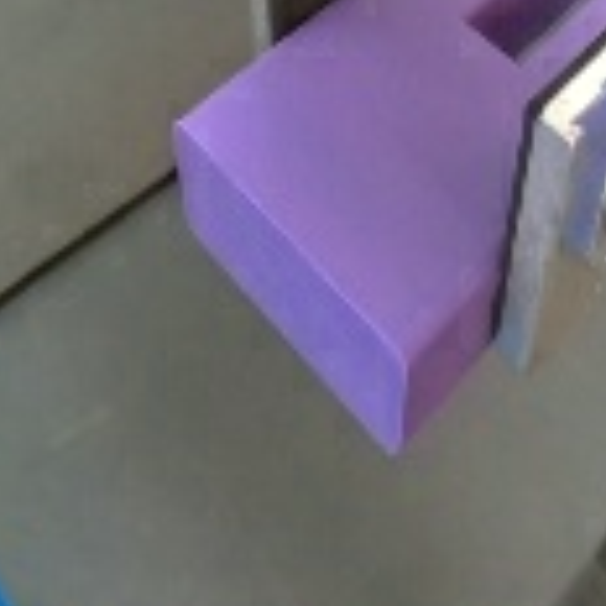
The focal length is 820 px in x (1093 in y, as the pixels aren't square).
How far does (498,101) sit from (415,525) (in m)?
0.215

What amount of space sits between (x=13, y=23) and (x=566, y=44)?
0.306 m

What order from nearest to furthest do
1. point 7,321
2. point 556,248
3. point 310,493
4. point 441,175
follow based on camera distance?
point 556,248 < point 441,175 < point 310,493 < point 7,321

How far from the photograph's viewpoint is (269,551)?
0.335 metres

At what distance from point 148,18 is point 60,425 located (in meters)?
0.159

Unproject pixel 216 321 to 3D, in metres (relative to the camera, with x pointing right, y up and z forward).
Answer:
(-0.040, -0.007, 0.391)

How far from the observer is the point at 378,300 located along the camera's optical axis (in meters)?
0.124

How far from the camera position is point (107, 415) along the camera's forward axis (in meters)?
0.368

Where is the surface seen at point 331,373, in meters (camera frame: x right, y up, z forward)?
(0.005, -0.009, 0.137)

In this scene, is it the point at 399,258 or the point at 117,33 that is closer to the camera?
the point at 399,258

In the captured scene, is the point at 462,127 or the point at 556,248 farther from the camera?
the point at 462,127

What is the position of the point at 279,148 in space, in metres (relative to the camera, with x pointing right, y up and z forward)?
(-0.004, 0.020, 0.141)

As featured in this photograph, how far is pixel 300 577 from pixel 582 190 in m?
0.241

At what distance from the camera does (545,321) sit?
127 millimetres

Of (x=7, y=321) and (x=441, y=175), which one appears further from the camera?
(x=7, y=321)

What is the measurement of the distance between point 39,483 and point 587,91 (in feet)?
0.977

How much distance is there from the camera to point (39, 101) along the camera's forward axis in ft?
1.304

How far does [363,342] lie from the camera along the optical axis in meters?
0.125

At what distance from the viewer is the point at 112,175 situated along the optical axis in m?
0.415

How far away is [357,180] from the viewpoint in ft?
0.451

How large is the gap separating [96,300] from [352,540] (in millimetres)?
154

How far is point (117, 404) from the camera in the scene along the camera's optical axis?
37.1 centimetres

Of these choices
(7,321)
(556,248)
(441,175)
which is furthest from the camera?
(7,321)
